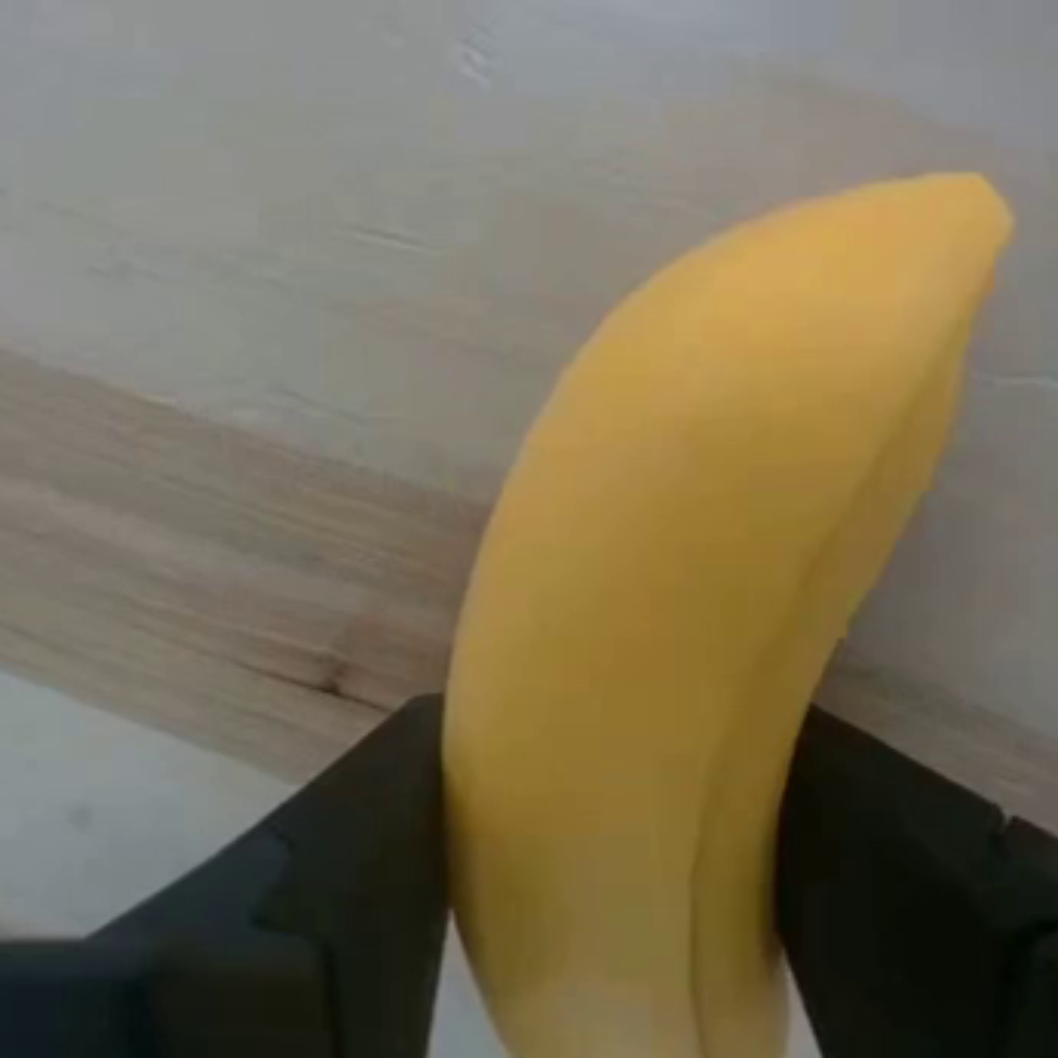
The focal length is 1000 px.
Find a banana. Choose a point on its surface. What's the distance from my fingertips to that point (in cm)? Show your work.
Where the fingertips would meet: at (600, 726), depth ≈ 10.9 cm
Banana: at (737, 433), depth ≈ 7.6 cm
Ahead = object depth - fingertip depth = 7.6 - 10.9 = -3.3 cm
Right of the fingertips ≈ 0.7 cm
Down from the fingertips ≈ -2.8 cm
Straight-line distance = √(ahead² + right² + down²) = √((-3.3)² + 0.7² + (-2.8)²) = 4.4 cm
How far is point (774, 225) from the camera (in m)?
0.08
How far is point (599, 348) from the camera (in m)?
0.08
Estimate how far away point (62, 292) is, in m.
0.11
